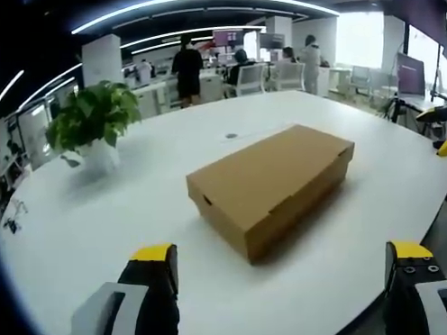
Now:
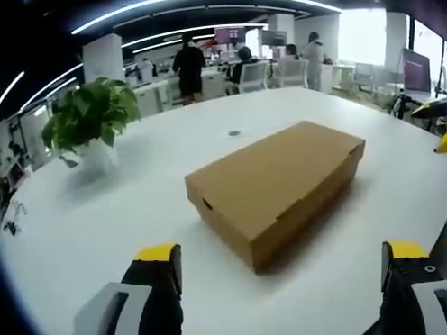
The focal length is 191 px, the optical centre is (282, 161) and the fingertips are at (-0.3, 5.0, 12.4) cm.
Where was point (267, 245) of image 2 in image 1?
[259, 238]
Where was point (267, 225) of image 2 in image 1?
[260, 217]
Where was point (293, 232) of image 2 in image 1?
[282, 229]
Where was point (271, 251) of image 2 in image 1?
[263, 246]
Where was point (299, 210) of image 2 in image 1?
[288, 208]
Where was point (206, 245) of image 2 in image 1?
[206, 241]
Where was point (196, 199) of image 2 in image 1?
[197, 196]
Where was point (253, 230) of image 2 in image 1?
[248, 221]
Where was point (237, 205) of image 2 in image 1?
[234, 201]
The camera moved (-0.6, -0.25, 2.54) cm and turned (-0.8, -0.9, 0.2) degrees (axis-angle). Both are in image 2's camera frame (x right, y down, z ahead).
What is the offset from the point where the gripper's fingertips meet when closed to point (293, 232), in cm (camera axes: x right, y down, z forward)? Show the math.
Same point in image 1: (282, 229)
Lens distortion: small
With the camera's turn undone = (282, 229) rotated by (0.8, 0.9, -0.2) degrees = (285, 226)
Shift in x = 285 - 293 = -8 px, too small to triangulate
Depth: about 25.1 cm
Right of the camera: about 1.5 cm
Down from the camera: about 9.9 cm
From the fingertips = (right, down, depth) - fingertips = (1.5, 9.9, 25.1) - (-0.3, 5.0, 12.4) = (1.8, 4.9, 12.7) cm
Would the fingertips close on that exact spot? no
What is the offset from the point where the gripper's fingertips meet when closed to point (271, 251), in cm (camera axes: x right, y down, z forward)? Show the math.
Same point in image 1: (263, 246)
Lens distortion: too large to triangulate
Depth: about 22.4 cm
Right of the camera: about -1.3 cm
Down from the camera: about 11.5 cm
From the fingertips = (right, down, depth) - fingertips = (-1.3, 11.5, 22.4) - (-0.3, 5.0, 12.4) = (-1.0, 6.5, 10.0) cm
Would the fingertips close on that exact spot? no
